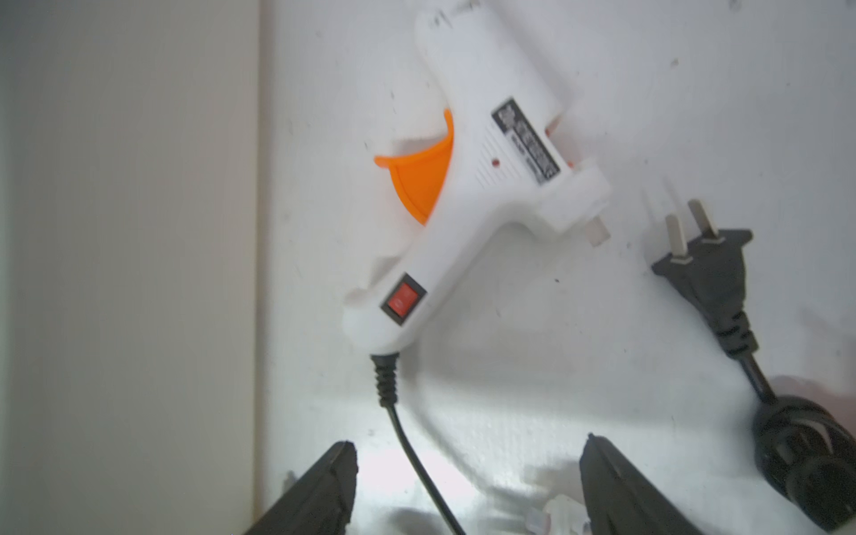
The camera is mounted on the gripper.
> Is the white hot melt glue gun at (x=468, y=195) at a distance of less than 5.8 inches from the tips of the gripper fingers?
Yes
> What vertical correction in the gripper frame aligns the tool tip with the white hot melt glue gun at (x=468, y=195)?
Up 2.5 inches
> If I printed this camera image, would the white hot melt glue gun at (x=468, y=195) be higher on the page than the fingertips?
Yes
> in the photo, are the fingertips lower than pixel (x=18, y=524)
No
